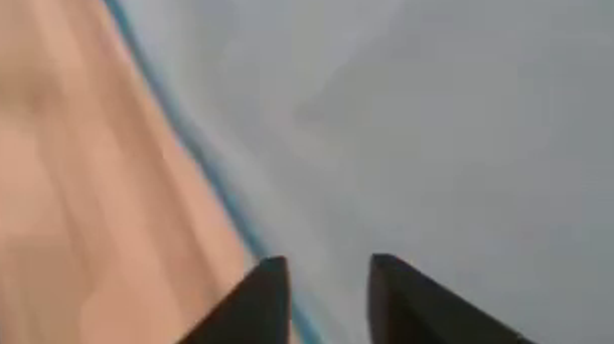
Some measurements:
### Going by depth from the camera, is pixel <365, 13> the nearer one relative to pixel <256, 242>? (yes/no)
yes

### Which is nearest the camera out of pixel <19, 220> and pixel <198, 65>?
pixel <198, 65>

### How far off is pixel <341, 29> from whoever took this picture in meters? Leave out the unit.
0.178

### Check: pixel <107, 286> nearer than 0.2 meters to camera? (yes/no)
no

